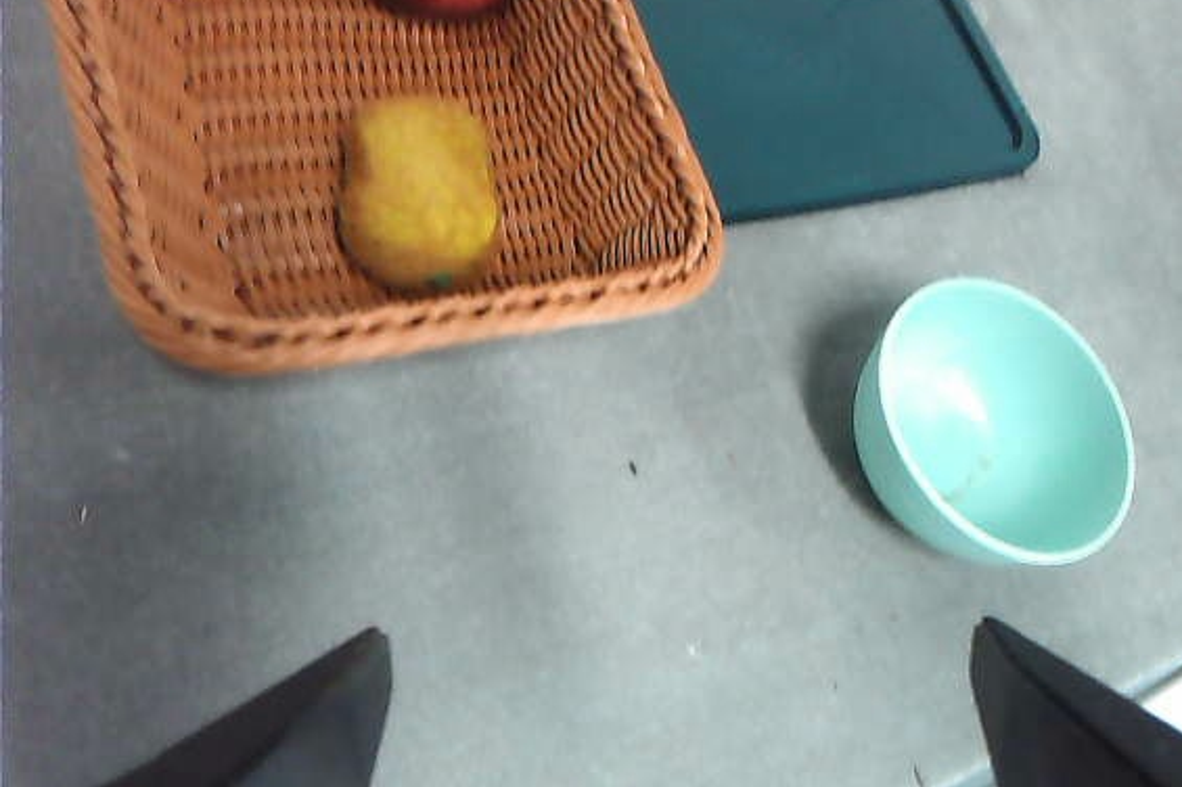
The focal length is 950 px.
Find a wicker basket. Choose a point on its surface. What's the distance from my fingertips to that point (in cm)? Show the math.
Where the fingertips would meet: pixel (692, 650), depth ~ 12.3 cm
Wicker basket: pixel (220, 42), depth ~ 36.0 cm
Ahead = object depth - fingertip depth = 36.0 - 12.3 = 23.7 cm
Right of the fingertips ~ -17.6 cm
Down from the fingertips ~ -17.3 cm
Distance = sqrt(ahead**2 + right**2 + down**2) = sqrt(23.7**2 + (-17.6)**2 + (-17.3)**2) = 34.2 cm
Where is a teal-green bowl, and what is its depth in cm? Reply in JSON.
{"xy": [992, 425], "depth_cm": 44.6}
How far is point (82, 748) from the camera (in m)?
0.27
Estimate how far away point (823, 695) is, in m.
0.36
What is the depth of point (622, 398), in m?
0.38
